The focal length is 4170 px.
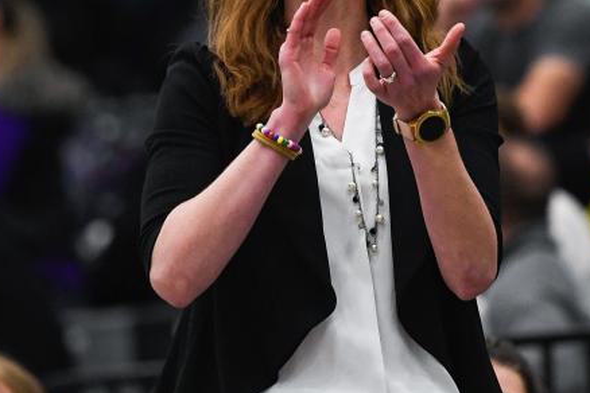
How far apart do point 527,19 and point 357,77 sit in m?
10.8

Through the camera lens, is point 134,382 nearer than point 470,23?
Yes

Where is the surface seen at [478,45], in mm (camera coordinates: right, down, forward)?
(756, -624, 17153)

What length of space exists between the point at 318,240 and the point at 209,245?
0.30 meters

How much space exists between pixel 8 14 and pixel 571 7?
9.03ft

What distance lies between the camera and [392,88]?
588 centimetres

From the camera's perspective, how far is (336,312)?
6171mm

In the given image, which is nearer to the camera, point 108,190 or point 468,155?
point 468,155

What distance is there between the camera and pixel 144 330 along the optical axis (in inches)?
651

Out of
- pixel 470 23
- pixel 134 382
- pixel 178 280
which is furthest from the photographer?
pixel 470 23

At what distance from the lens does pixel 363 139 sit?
638cm

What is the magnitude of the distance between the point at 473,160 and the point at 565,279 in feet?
21.3

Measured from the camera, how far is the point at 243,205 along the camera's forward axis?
19.4 feet

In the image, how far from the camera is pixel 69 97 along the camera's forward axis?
59.3 ft

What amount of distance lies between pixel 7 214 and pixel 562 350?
17.2 ft

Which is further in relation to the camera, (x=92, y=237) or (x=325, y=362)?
(x=92, y=237)

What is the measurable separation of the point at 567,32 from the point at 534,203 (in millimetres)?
3854

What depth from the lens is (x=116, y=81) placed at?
22.2 m

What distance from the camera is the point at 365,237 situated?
624cm

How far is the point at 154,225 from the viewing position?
20.2 feet

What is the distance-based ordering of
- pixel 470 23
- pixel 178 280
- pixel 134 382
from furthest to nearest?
pixel 470 23 → pixel 134 382 → pixel 178 280

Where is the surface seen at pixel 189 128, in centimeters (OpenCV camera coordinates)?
(-16, -10, 630)

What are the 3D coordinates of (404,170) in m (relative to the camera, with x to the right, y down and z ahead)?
(0.17, -0.04, 6.33)
